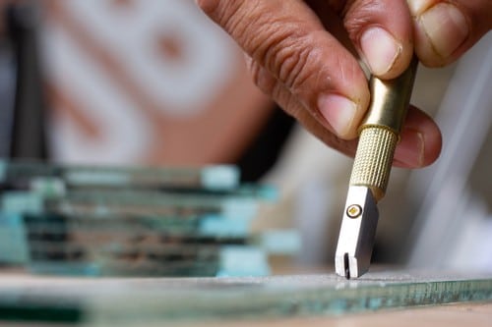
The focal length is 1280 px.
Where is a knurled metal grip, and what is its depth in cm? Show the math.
Pixel: (382, 131)
Edge pixels: (366, 186), (414, 57)
Apparent size = sqrt((414 - 366)^2 + (186 - 57)^2) = 138 px
Actual size: about 4.0 cm
Depth = focal length * actual size / apparent size = 1280 * 4.0 / 138 = 37.1 cm
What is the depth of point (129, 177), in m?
0.552
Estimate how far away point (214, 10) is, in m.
0.422
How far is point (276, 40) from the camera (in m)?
0.405
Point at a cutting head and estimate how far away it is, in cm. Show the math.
Pixel: (356, 233)
Edge pixels: (348, 278), (364, 187)
Apparent size = sqrt((364 - 348)^2 + (278 - 187)^2) = 92 px
Actual size: about 2.5 cm
Depth = focal length * actual size / apparent size = 1280 * 2.5 / 92 = 34.8 cm
